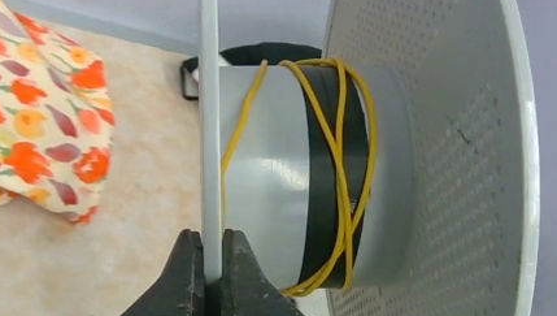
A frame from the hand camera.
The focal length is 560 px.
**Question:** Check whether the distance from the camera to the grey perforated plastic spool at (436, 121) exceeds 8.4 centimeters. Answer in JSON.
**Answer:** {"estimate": true}

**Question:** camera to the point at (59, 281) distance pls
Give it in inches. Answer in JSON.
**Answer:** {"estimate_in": 19.9}

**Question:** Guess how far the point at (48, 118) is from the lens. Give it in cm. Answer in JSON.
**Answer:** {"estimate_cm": 49.6}

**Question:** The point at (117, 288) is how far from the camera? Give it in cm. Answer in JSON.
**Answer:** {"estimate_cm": 54.6}

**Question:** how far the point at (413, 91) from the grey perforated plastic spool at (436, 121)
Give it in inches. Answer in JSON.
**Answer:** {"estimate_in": 0.7}

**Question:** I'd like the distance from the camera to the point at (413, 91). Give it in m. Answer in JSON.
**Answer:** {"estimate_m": 0.182}

